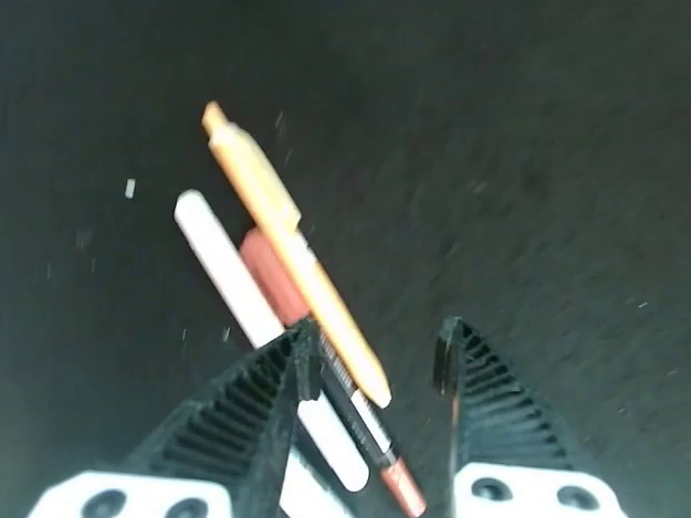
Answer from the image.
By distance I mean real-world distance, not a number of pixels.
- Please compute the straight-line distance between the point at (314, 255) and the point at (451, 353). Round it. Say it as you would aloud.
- twelve centimetres
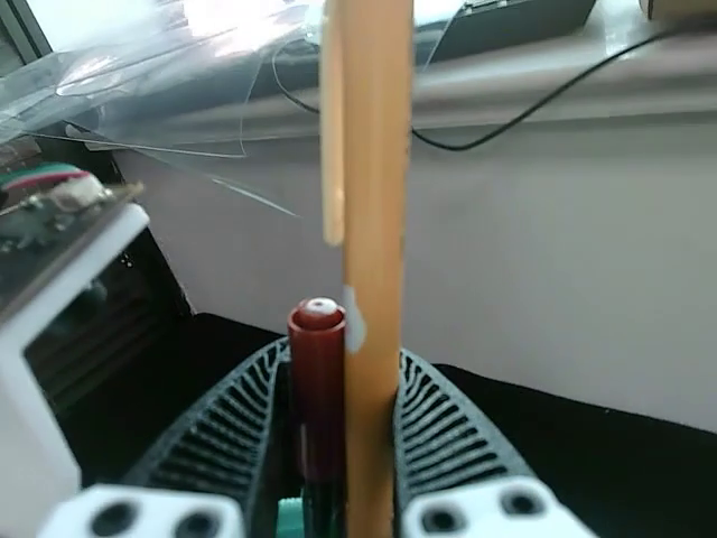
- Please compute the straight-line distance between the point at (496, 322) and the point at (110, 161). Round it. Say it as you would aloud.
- forty-eight centimetres
